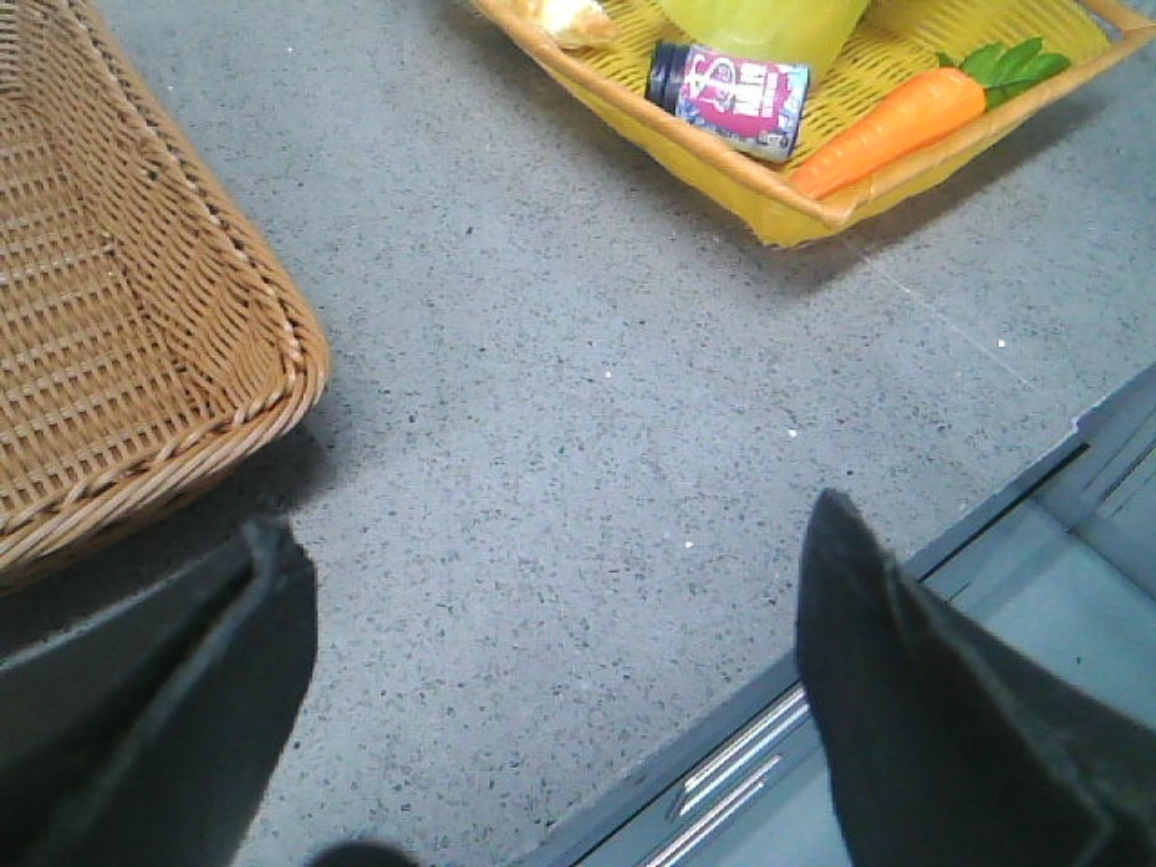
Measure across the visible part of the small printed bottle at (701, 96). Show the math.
Physical size ≈ 7.7 cm
Edges: (647, 86), (803, 116)
Apparent size = √((803 - 647)² + (116 - 86)²) = 159 px
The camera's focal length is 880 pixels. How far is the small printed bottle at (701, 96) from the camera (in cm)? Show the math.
Depth = focal length × physical size / apparent size = 880 × 7.7 / 159 = 42.6 cm
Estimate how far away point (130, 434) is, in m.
0.324
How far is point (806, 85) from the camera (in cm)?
43.0
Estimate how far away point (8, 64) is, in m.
0.439
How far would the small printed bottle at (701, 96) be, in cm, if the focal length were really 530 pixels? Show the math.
Depth = focal length × physical size / apparent size = 530 × 7.7 / 159 = 25.7 cm
